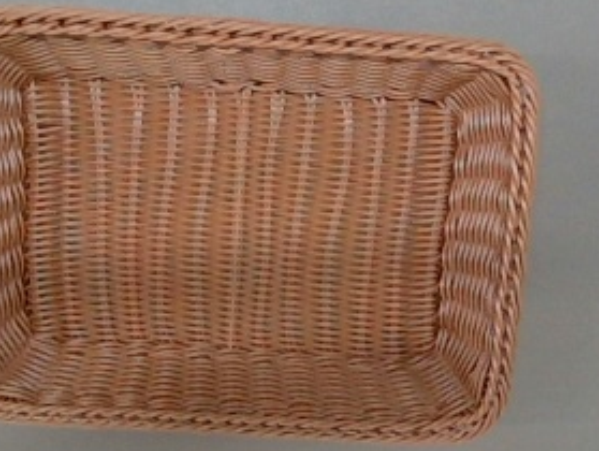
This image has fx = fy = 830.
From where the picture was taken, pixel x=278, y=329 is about 55.4 cm away.
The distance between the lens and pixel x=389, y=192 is 54.2 cm.
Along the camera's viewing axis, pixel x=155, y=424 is 49.9 cm out.
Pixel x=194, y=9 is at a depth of 51.8 cm.
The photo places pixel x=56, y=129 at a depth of 52.4 cm.
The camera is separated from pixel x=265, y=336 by 55.4 cm.
